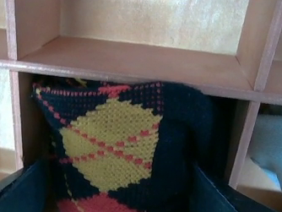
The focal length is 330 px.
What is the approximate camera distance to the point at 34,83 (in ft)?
0.408

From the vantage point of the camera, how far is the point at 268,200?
0.176 m

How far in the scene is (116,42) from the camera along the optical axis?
14.9 centimetres

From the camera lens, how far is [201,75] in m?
0.122

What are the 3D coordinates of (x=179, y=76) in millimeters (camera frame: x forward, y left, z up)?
(119, -13, 10)

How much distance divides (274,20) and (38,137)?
98 millimetres

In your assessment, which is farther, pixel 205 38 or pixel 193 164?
pixel 205 38

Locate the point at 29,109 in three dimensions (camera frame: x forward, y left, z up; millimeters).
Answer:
(126, 43, -1)

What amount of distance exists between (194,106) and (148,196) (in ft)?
0.120

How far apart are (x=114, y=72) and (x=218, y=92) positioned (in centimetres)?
3.6

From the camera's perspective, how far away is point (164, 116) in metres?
0.108

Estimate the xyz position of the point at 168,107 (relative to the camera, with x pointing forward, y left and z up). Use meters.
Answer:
(0.108, -0.009, -0.001)

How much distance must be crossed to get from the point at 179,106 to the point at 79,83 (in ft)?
0.117

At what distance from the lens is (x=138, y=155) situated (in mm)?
112

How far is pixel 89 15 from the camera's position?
5.90 inches

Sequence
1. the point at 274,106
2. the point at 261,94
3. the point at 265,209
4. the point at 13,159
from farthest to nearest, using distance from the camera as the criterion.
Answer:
the point at 13,159
the point at 274,106
the point at 261,94
the point at 265,209

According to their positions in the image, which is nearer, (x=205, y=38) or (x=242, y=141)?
(x=242, y=141)

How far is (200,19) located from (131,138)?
66mm

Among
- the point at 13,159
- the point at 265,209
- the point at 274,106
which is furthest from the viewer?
the point at 13,159

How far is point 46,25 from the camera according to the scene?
5.44 inches

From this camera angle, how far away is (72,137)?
0.115 meters

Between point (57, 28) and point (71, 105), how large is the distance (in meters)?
0.054
